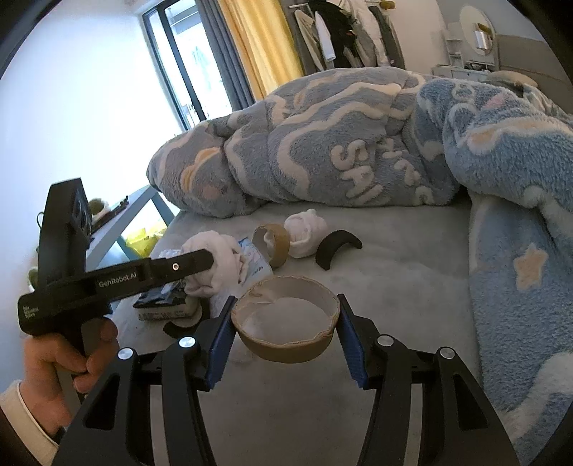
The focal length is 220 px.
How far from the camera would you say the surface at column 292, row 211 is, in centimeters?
Close to 30.7 cm.
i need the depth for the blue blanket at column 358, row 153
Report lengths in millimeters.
Somewhere near 242 mm.
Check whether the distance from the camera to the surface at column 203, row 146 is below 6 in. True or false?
False.
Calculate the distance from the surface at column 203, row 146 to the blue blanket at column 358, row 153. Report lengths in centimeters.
I'd say 22.1 cm.
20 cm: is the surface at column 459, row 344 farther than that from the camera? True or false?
False.
